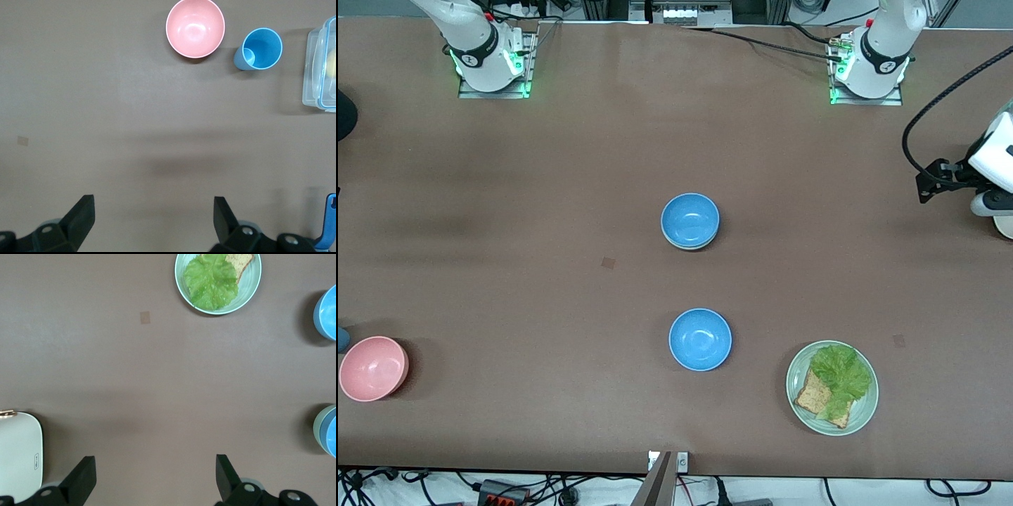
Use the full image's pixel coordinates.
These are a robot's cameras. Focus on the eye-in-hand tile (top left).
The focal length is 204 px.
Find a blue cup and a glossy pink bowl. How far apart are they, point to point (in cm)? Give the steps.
Blue cup: at (258, 50), depth ≈ 48.8 cm
Glossy pink bowl: at (195, 27), depth ≈ 49.7 cm
Offset across the image ≈ 16.2 cm
Depth offset = 49.7 - 48.8 = 0.9 cm
Straight-line distance = √(offset across the image² + depth offset²) = √(16.2² + 0.9²) = 16.2 cm
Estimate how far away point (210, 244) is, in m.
0.59
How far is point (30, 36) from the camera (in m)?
0.52
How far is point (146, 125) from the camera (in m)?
0.55
